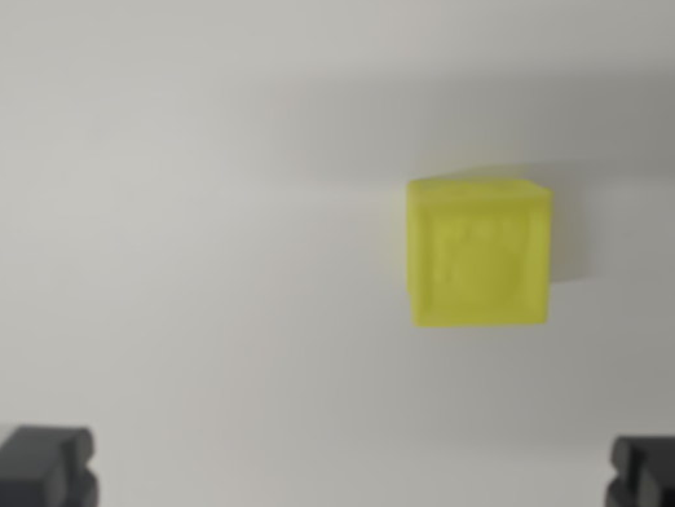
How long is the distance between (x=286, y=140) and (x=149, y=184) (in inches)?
2.68

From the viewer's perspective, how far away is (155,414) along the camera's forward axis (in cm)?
33.7

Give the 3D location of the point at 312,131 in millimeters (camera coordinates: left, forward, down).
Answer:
(12, 305, -56)

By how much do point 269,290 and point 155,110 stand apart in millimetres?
98

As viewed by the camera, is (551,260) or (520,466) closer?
(551,260)

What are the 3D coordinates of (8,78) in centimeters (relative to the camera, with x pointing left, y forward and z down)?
(14.8, 30.5, -7.9)

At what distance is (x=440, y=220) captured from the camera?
258 mm

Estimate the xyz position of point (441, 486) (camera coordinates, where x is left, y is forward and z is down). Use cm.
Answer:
(-5.4, 33.8, 12.2)

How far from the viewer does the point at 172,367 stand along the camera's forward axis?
0.332 metres

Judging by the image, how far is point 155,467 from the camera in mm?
343

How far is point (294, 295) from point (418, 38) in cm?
13.2

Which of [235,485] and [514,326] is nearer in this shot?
[514,326]

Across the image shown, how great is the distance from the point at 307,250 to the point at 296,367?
6.1cm

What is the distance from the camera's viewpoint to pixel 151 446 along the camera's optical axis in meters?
0.341

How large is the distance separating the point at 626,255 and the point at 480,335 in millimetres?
79

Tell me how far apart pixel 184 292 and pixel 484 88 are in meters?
0.172

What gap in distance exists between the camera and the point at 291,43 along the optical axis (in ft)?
0.972

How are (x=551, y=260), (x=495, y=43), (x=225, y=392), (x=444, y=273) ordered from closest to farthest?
(x=444, y=273)
(x=495, y=43)
(x=551, y=260)
(x=225, y=392)

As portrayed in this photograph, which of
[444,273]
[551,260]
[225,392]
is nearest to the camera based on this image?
[444,273]

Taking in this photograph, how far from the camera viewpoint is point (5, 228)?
320 mm

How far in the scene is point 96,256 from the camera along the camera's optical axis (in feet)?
1.054

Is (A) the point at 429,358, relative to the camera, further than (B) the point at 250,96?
Yes

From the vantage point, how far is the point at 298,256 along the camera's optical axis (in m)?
0.318
